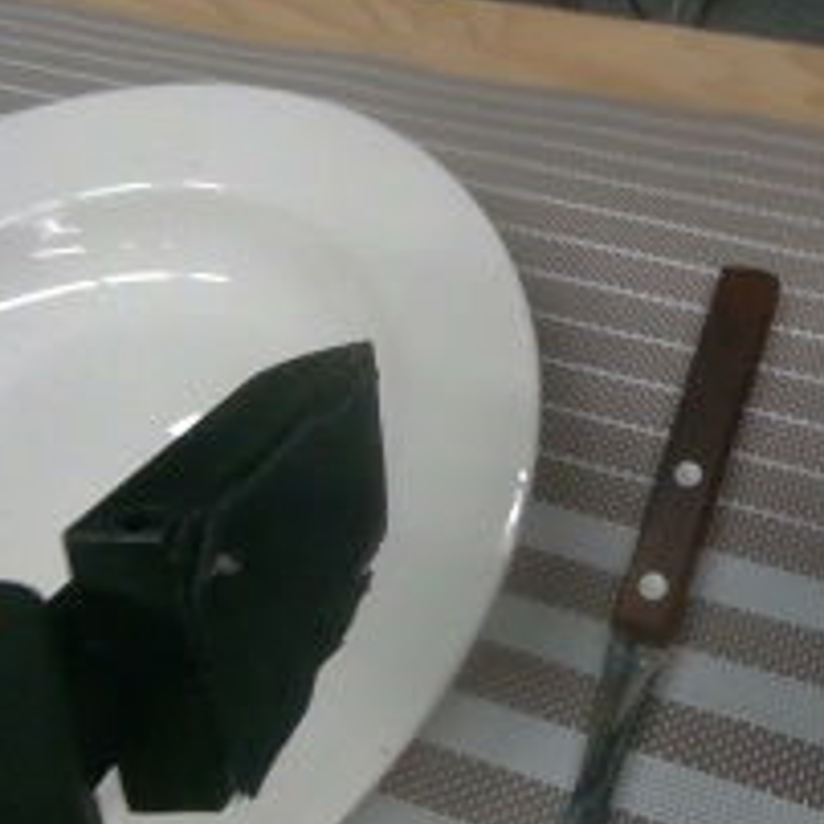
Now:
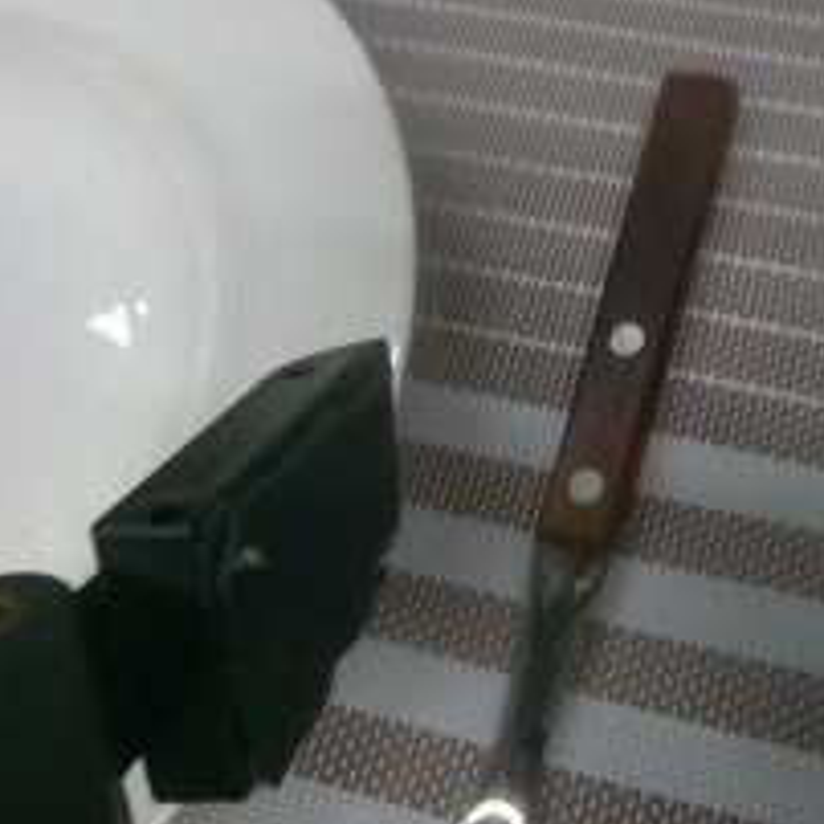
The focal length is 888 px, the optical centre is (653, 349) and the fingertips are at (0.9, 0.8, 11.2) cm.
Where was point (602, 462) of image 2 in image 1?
[665, 569]
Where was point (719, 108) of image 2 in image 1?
[767, 291]
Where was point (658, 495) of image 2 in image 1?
[706, 598]
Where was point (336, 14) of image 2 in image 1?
[472, 202]
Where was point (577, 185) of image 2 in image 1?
[650, 349]
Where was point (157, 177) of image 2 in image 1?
[336, 327]
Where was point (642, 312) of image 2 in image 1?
[700, 452]
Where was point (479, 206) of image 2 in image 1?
[572, 361]
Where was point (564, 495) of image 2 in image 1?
[636, 592]
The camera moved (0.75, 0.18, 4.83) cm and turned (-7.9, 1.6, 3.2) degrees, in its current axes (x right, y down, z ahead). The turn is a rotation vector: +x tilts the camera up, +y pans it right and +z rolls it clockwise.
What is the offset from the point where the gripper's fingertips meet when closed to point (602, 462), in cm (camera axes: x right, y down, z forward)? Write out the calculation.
In image 1: (665, 569)
Lens distortion: small
With the camera's turn undone = (665, 569) rotated by (7.9, -1.6, -3.2) degrees = (649, 442)
Shift in x = 649 - 602 = 47 px
Pixels from centre = 649 - 653 = -4 px
Depth = (focal length * move right - pixels from centre * move ahead) / shift = (888 * 0.75 - (-4) * 4.83) / 47 = (666 - (-19.32)) / 47 = 685.32 / 47 = 14.6 cm
Right of the camera = (x - centre x) * depth / focal length = (602 - 653) * 14.6 / 888 = -0.8 cm
Down from the camera = (y - centre y) * depth / focal length = (462 - 349) * 14.6 / 888 = 1.9 cm
Offset = (right, down, depth) - fingertips = (-0.8, 1.9, 14.6) - (0.9, 0.8, 11.2) = (-1.7, 1.1, 3.4) cm
Between the fingers? no
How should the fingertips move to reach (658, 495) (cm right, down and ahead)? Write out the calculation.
In image 1: (706, 598)
Lens distortion: small
With the camera's turn undone = (706, 598) rotated by (7.9, -1.6, -3.2) degrees = (690, 467)
Shift in x = 690 - 658 = 32 px
Pixels from centre = 690 - 653 = 37 px
Depth = (focal length * move right - pixels from centre * move ahead) / shift = (888 * 0.75 - 37 * 4.83) / 32 = (666 - 178.71) / 32 = 487.29 / 32 = 15.2 cm
Right of the camera = (x - centre x) * depth / focal length = (658 - 653) * 15.2 / 888 = 0.1 cm
Down from the camera = (y - centre y) * depth / focal length = (495 - 349) * 15.2 / 888 = 2.5 cm
Offset = (right, down, depth) - fingertips = (0.1, 2.5, 15.2) - (0.9, 0.8, 11.2) = (-0.8, 1.7, 4.0) cm
Between the fingers? no
